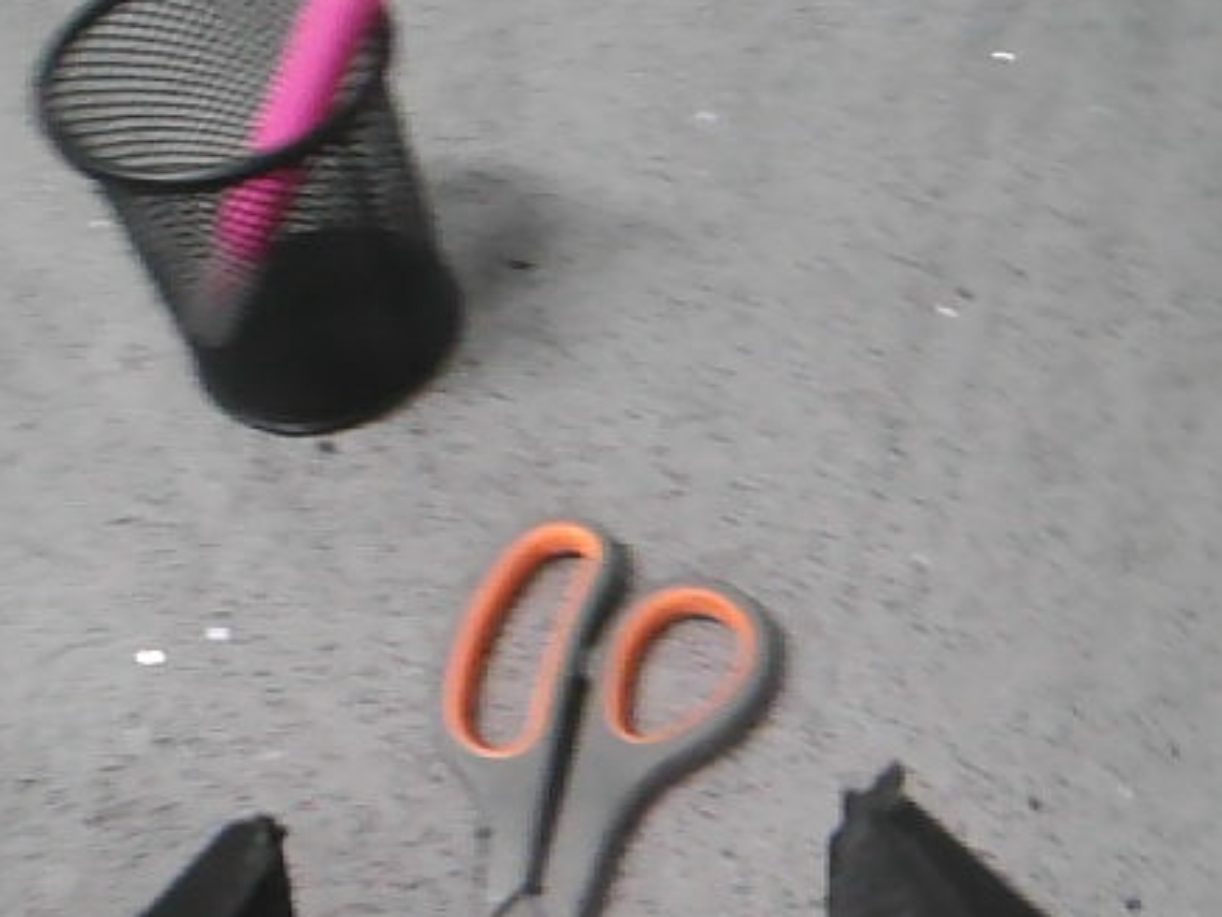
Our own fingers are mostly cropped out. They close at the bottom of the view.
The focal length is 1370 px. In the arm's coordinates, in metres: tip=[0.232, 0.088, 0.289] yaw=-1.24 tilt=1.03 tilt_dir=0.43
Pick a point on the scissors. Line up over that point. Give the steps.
Scissors: pixel (561, 789)
Where the gripper would land: below the image
Error right in the image ≈ -0.029 m
Error up in the image ≈ 0.100 m
Image right, in the arm's axes = (cos(yaw), sin(yaw)) = (cos(-1.24), sin(-1.24)) = (0.325, -0.946)
Image up, in the arm's axes = (-sin(yaw), cos(yaw)) = (0.946, 0.325)
Move = error right × image right + error up × image up = -0.029 × (0.325, -0.946) + 0.100 × (0.946, 0.325) = (0.085, 0.060) m
Goal = tip + move = (0.232, 0.088) + (0.085, 0.060) = (0.317, 0.148) m
Length of the move = √(0.085² + 0.060²) = 0.104 m
Lined up to begin with (within 0.02 m)? 0.104 ≥ 0.02, so no
